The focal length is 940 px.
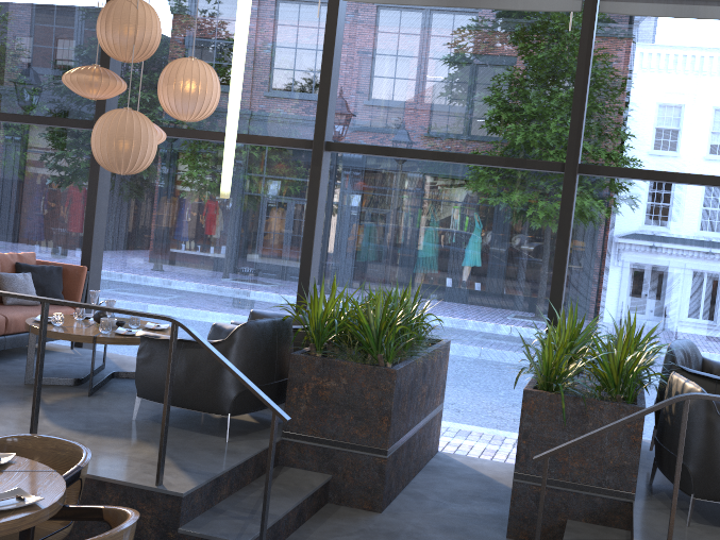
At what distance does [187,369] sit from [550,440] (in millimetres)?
2221

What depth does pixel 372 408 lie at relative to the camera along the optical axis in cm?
585

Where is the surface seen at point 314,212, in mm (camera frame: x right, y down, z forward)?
(-380, -482, 7835)

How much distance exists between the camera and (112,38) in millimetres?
6773

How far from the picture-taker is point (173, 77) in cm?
690

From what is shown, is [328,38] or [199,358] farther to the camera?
[328,38]

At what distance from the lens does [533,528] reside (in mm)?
5596

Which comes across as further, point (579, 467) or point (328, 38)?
point (328, 38)

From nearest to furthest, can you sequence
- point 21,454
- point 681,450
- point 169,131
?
point 681,450, point 21,454, point 169,131

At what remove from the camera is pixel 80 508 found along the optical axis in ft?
12.7

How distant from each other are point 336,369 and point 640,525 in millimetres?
2007

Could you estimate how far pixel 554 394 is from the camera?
18.2 ft

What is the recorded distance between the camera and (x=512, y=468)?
7.30 meters

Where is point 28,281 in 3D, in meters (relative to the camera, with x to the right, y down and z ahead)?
(-2.80, 0.09, 7.97)

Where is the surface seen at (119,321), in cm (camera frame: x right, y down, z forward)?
(-181, 39, 712)

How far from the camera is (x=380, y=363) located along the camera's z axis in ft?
19.3

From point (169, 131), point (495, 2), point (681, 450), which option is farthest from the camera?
point (169, 131)

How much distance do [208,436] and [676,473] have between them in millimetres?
2895

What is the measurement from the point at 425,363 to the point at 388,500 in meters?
1.07

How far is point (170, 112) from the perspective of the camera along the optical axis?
7025 mm

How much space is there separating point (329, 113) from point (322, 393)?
281 centimetres

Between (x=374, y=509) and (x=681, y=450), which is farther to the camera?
(x=374, y=509)

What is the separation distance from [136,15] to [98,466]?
3.38 metres
